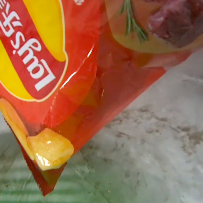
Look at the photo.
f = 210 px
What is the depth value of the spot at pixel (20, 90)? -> The spot at pixel (20, 90) has a depth from the camera of 14.1 cm.
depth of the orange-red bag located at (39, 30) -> The photo places the orange-red bag located at (39, 30) at a depth of 12.1 cm.
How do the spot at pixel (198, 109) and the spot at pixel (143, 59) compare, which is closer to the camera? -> Measured from the camera, the closer of the spot at pixel (198, 109) and the spot at pixel (143, 59) is the spot at pixel (143, 59).
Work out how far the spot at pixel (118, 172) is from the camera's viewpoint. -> From the viewpoint of this photo, the spot at pixel (118, 172) is 17.9 cm away.
